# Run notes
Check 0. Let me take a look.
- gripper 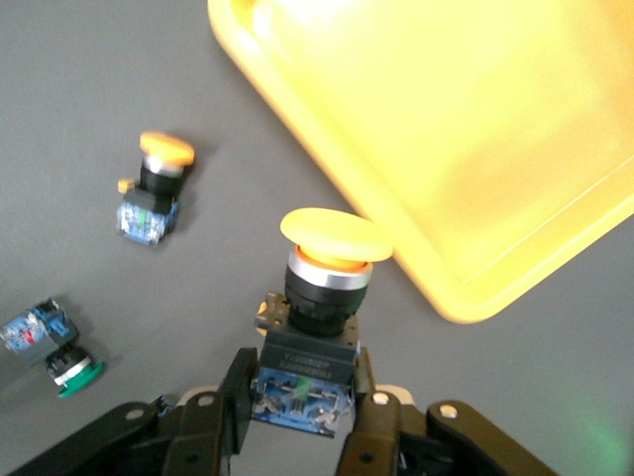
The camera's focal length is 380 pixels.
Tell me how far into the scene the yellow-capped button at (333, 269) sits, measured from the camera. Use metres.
0.123
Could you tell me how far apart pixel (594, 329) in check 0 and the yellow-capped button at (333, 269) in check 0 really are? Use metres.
0.370
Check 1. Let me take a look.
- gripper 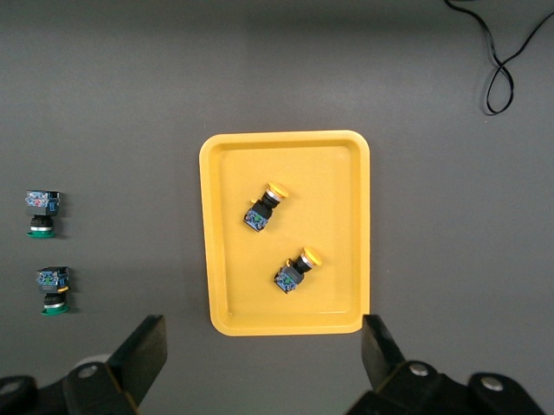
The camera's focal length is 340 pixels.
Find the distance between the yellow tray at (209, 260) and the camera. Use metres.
0.546
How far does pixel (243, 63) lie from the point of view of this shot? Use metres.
0.533
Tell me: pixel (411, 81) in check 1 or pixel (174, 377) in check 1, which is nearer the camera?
pixel (411, 81) in check 1
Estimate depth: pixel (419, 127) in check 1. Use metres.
0.539
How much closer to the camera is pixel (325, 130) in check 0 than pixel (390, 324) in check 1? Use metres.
0.307
